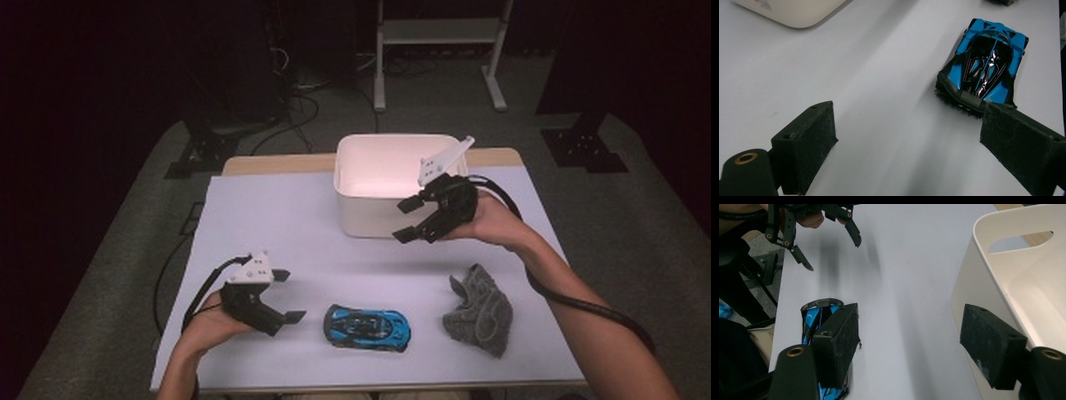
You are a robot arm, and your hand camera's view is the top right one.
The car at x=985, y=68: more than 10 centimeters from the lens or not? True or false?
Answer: true
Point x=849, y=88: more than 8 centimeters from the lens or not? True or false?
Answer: true
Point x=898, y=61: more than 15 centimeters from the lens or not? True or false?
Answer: true
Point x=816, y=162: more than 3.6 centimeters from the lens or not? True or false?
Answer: true
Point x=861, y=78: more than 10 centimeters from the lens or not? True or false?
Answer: true
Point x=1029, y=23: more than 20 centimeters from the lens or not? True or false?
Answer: true
